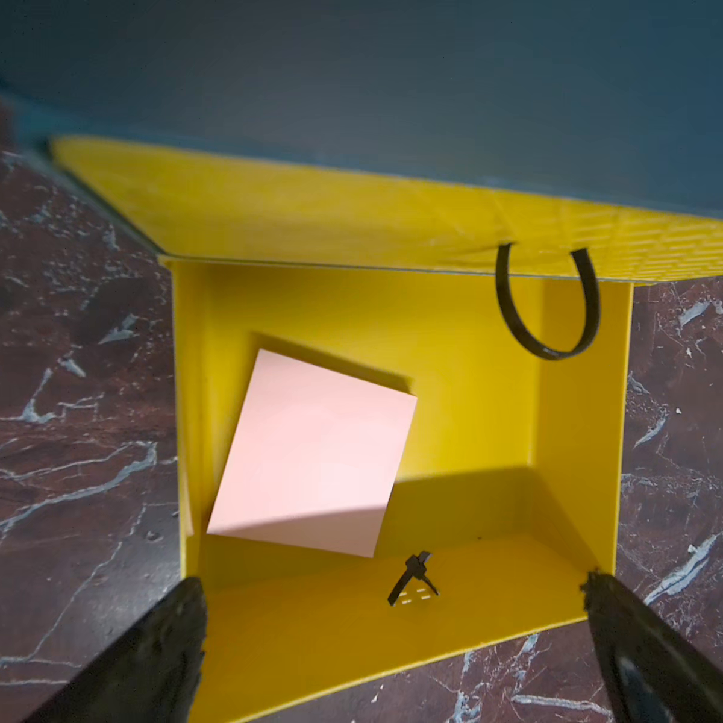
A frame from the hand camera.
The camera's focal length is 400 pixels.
How far is the pulled-out bottom yellow drawer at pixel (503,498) displaced sideways from the gripper fingers? Reply in plain English.

For the fingers to line up with the pulled-out bottom yellow drawer, the hand should shift 6.4 cm to the right.

The pulled-out bottom yellow drawer — how far ahead of the fingertips along the approach axis? Reply in plain English.

The along-axis distance from the fingertips to the pulled-out bottom yellow drawer works out to 11.7 cm.

